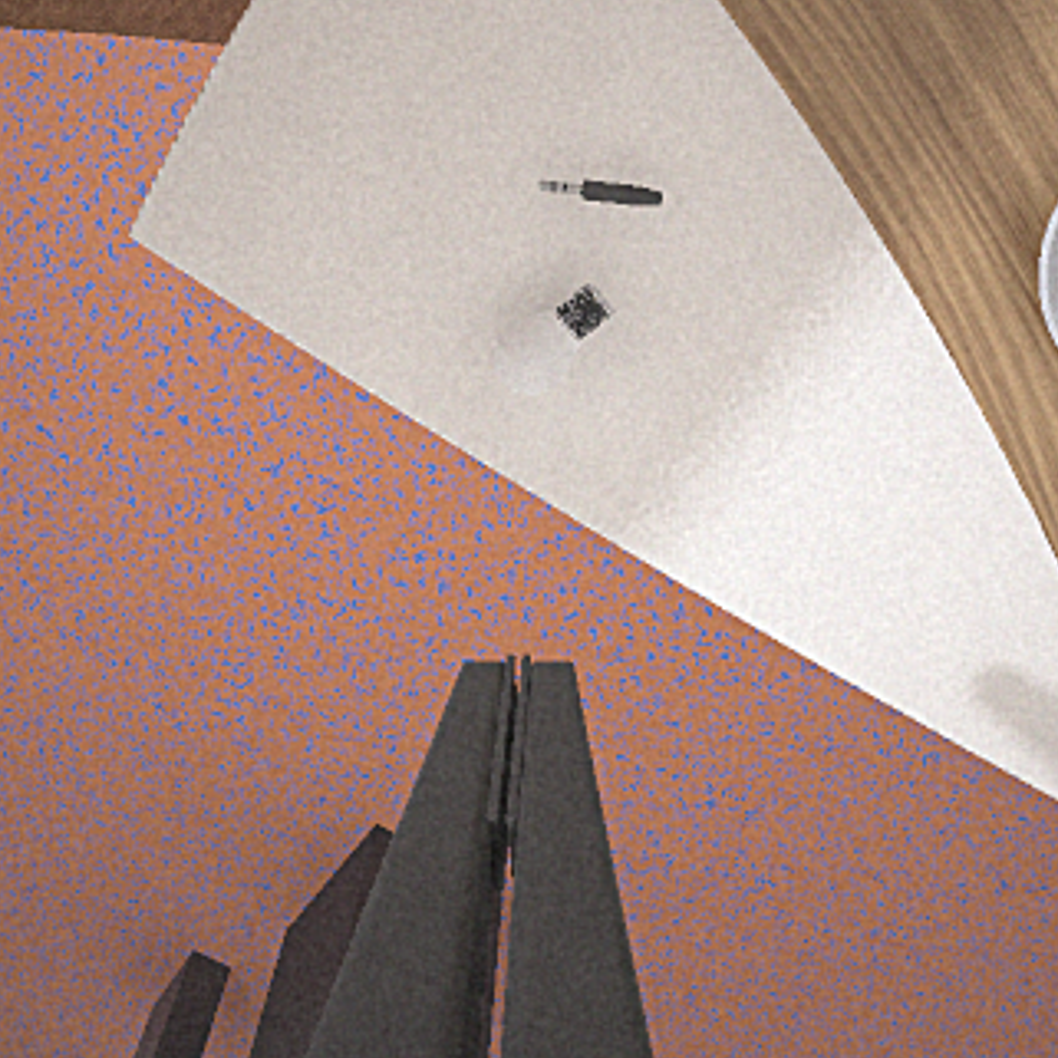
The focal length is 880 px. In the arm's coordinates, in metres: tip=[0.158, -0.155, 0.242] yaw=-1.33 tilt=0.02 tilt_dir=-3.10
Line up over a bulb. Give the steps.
Bulb: at (545, 341)
Spot straight below the gripper: (552, 381)
Offset right in the picture ≈ -0.002 m
Offset up in the picture ≈ 0.013 m
Picture right, in the arm's axes = (cos(yaw), sin(yaw)) = (cos(-1.33), sin(-1.33)) = (0.238, -0.971)
Picture up, in the arm's axes = (-sin(yaw), cos(yaw)) = (0.971, 0.238)
Move = offset right * picture right + offset up * picture up = -0.002 * (0.238, -0.971) + 0.013 * (0.971, 0.238) = (0.012, 0.005) m
Target = tip + move = (0.158, -0.155) + (0.012, 0.005) = (0.170, -0.150) m
Distance to move = sqrt(0.012^2 + 0.005^2) = 0.013 m
Lined up to begin with (within 0.02 m)? 0.013 < 0.02, so yes
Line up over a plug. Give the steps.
Plug: at (608, 192)
Spot straight below the gripper: (552, 381)
Offset right in the picture ≈ 0.018 m
Offset up in the picture ≈ 0.057 m
Picture right, in the arm's axes = (cos(yaw), sin(yaw)) = (cos(-1.33), sin(-1.33)) = (0.238, -0.971)
Picture up, in the arm's axes = (-sin(yaw), cos(yaw)) = (0.971, 0.238)
Move = offset right * picture right + offset up * picture up = 0.018 * (0.238, -0.971) + 0.057 * (0.971, 0.238) = (0.060, -0.004) m
Target = tip + move = (0.158, -0.155) + (0.060, -0.004) = (0.218, -0.159) m
Distance to move = sqrt(0.060^2 + (-0.004)^2) = 0.060 m
Lined up to begin with (within 0.02 m)? 0.060 >= 0.02, so no
